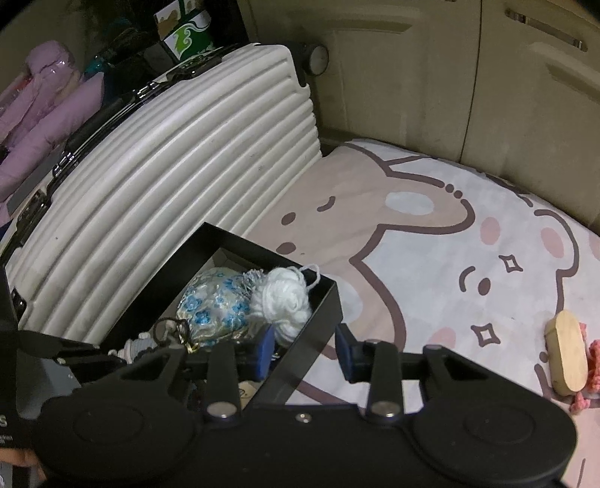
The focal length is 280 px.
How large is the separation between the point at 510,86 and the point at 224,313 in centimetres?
43.1

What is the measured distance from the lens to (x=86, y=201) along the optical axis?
0.584 feet

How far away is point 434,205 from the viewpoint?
33.4 cm

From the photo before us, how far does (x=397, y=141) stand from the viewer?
0.410m

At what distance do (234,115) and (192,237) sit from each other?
14.4 cm

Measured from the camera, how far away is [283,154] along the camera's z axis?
1.207 feet

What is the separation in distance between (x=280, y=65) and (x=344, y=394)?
1.212 feet

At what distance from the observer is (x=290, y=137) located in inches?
14.27

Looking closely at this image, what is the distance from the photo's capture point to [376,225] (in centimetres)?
33.2

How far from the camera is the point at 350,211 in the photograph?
0.352 meters

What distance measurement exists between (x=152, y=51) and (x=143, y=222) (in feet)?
1.208

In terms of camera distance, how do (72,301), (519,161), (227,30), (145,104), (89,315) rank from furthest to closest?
1. (227,30)
2. (519,161)
3. (145,104)
4. (89,315)
5. (72,301)

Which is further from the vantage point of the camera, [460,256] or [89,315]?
[460,256]

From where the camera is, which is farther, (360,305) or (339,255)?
(339,255)

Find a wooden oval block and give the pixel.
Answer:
(566, 357)

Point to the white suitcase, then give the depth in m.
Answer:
(169, 180), 0.242 m

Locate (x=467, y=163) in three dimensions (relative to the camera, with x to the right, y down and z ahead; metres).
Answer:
(0.250, -0.151, 0.362)

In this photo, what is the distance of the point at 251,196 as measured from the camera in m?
0.352

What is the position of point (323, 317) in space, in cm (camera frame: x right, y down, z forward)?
(1.5, 4.6, 22.5)
